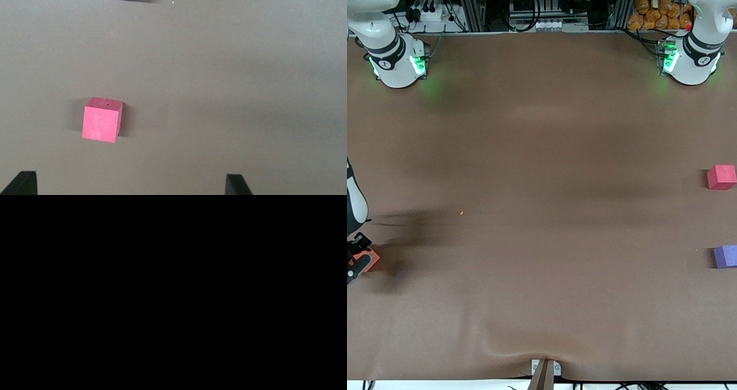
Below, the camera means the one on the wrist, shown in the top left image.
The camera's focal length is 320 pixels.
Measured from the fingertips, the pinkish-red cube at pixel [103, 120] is 40 centimeters away.
